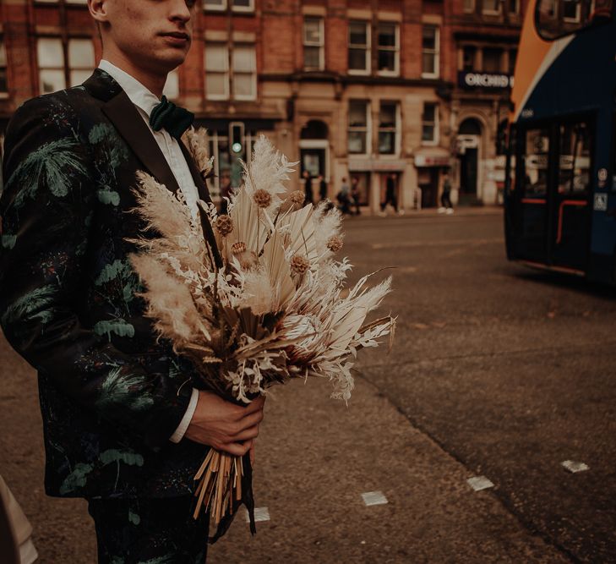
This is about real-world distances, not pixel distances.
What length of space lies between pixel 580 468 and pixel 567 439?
394mm

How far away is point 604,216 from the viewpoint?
7766 mm

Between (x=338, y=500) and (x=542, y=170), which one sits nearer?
(x=338, y=500)

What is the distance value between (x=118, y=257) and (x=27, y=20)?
28.6 metres

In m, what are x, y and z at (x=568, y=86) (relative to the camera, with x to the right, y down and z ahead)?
(3.61, -2.71, 8.23)

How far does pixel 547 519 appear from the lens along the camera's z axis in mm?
2830

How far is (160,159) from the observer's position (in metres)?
1.39

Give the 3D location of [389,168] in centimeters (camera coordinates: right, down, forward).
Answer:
(397, -554, 2900)

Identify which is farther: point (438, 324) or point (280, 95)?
point (280, 95)

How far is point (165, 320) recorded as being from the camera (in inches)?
46.3

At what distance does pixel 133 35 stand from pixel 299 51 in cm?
2827

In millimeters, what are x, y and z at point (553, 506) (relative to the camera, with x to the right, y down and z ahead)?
(1221, 1112, 2945)

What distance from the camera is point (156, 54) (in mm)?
1419

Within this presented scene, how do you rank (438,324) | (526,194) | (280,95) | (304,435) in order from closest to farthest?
(304,435), (438,324), (526,194), (280,95)

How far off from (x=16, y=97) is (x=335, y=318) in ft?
91.8

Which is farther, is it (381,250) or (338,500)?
(381,250)

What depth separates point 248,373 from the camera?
1.21 m

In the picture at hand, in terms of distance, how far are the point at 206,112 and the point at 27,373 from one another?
22928 mm

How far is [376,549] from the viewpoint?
266cm

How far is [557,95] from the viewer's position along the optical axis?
8.47m

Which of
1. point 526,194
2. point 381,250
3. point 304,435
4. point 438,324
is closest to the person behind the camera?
point 304,435

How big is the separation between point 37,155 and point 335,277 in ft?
2.30

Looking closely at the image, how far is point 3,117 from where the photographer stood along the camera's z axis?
24.9m
